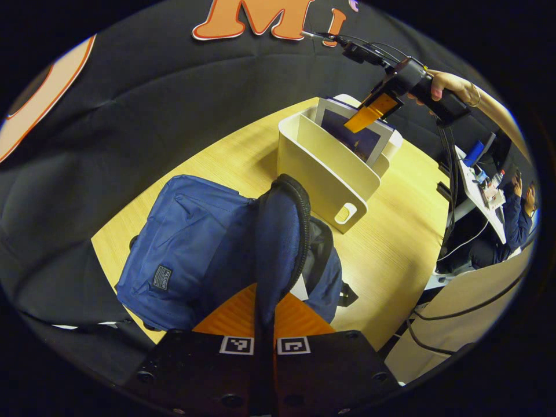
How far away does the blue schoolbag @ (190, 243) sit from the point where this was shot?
Its depth is about 278 millimetres.
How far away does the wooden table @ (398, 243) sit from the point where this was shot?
Its depth is about 399 millimetres.
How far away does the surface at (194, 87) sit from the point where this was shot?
Its depth is about 272 millimetres.
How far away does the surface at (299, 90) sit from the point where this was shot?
Its depth is about 500 millimetres.
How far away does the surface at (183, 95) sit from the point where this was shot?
Its depth is about 271 millimetres.
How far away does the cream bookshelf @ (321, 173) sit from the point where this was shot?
Its depth is about 317 millimetres.
